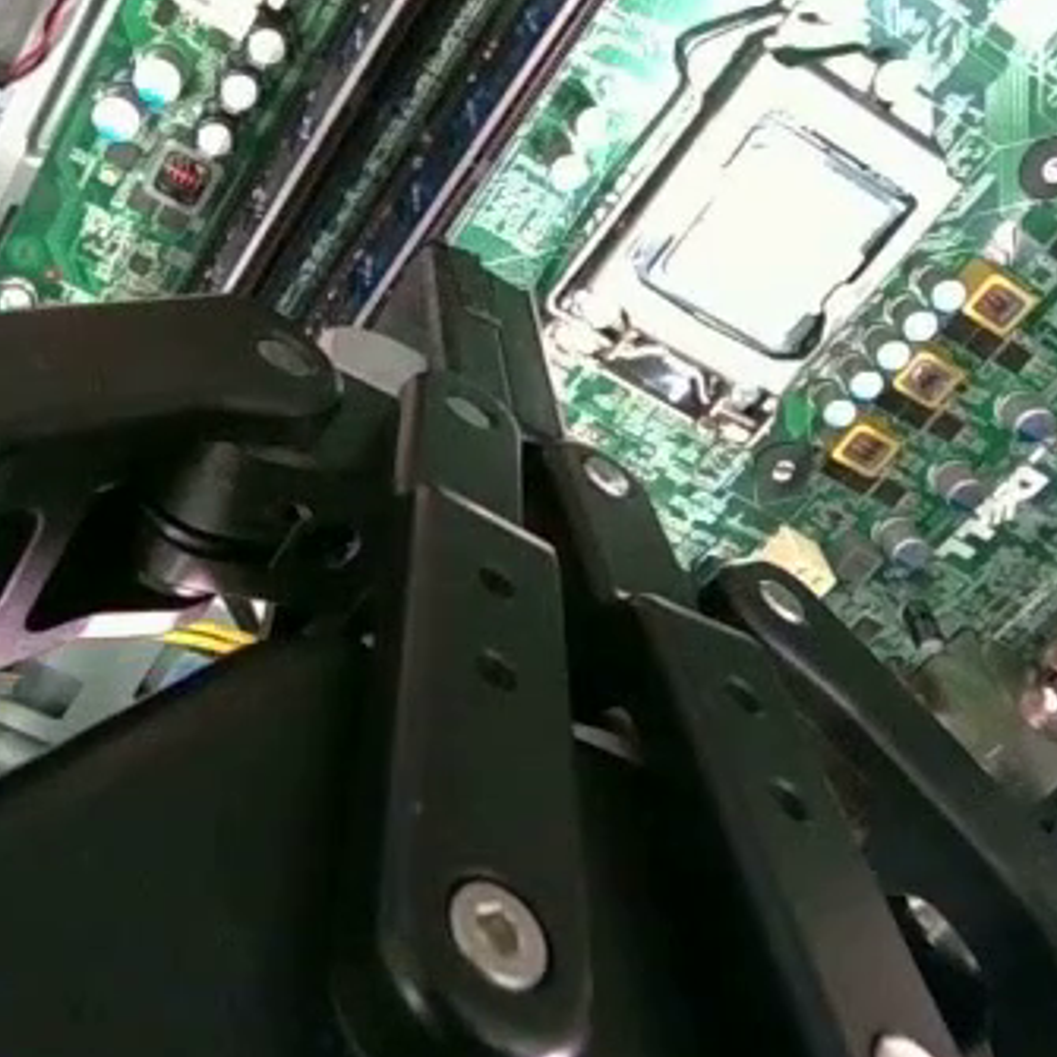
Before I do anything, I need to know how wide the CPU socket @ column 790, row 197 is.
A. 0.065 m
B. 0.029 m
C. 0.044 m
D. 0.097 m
A
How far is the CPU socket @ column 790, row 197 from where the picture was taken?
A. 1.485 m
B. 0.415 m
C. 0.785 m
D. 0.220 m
D
